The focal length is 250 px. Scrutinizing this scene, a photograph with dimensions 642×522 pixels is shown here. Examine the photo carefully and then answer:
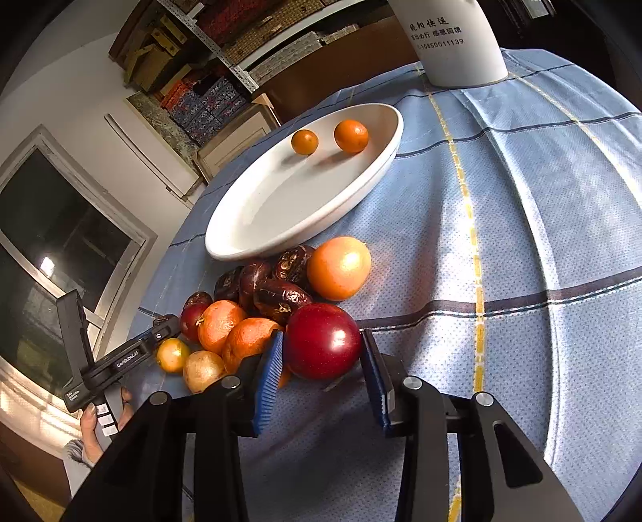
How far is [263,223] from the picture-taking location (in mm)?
269

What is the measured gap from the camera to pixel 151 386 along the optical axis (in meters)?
0.243

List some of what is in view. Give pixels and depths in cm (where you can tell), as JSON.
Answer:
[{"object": "white jug", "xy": [453, 40]}, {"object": "red plum", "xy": [323, 341], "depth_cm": 10.8}, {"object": "white oval plate", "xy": [280, 200], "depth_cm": 28.1}]

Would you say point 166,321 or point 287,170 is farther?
point 287,170

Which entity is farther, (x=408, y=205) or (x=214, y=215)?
(x=214, y=215)

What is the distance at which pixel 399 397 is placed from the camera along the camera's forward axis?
0.073 m

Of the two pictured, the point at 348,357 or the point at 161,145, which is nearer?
the point at 348,357

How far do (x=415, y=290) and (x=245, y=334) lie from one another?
0.099 m

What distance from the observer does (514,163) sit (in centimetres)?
13.2

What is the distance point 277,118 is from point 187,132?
74.6 centimetres

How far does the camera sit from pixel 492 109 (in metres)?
0.177

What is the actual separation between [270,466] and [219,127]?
1646 mm

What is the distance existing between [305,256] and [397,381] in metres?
0.113

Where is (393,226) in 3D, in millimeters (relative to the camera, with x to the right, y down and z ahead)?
(51, -34, 171)

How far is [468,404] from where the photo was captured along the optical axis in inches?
2.62

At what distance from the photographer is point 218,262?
1.002 ft

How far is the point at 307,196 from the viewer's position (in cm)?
25.0

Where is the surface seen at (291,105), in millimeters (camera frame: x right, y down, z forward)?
(-158, -840, 1020)
